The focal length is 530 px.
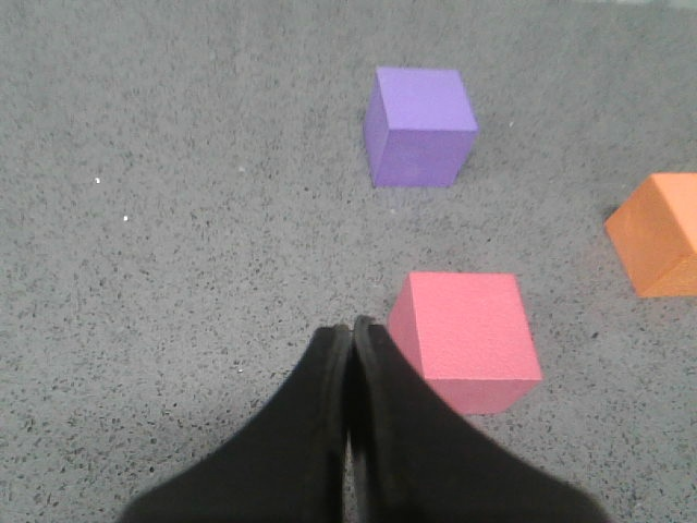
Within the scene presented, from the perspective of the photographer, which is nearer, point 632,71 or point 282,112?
point 282,112

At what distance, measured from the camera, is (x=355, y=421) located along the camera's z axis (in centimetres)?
10.3

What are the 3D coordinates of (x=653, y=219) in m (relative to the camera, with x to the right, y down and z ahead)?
(0.198, -0.012, 0.350)

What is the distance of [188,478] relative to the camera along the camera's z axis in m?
0.06

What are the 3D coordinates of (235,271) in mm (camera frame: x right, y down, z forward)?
(-71, 22, 335)

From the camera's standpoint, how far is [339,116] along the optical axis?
1.404 feet

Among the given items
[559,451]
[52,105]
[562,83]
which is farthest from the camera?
[562,83]

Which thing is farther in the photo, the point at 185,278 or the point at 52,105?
the point at 52,105

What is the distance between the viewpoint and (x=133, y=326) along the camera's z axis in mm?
306

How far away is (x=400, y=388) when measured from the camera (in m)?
0.09

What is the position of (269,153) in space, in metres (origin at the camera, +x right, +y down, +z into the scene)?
(-0.059, -0.062, 0.395)

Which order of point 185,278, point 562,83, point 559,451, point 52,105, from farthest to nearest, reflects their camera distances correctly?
point 562,83 → point 52,105 → point 185,278 → point 559,451

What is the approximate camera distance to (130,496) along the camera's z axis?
0.26 metres

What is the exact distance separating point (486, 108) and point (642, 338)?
0.717 feet

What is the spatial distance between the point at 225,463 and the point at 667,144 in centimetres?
50.1

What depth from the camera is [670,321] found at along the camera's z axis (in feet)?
1.18

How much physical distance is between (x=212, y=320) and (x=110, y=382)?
62 millimetres

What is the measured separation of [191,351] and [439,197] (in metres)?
0.20

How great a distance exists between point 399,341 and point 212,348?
10.6cm

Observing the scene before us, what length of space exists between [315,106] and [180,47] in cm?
12.7

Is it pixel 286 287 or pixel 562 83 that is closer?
pixel 286 287

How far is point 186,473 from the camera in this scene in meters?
0.06

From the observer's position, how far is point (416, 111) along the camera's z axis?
0.35 meters
